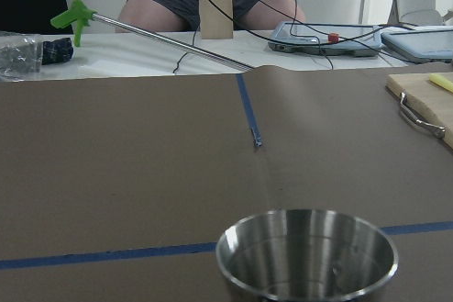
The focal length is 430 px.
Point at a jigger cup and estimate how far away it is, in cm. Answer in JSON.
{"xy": [305, 272], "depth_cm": 19.1}
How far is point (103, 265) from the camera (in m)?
0.313
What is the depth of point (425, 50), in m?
1.056
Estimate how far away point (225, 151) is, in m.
0.463
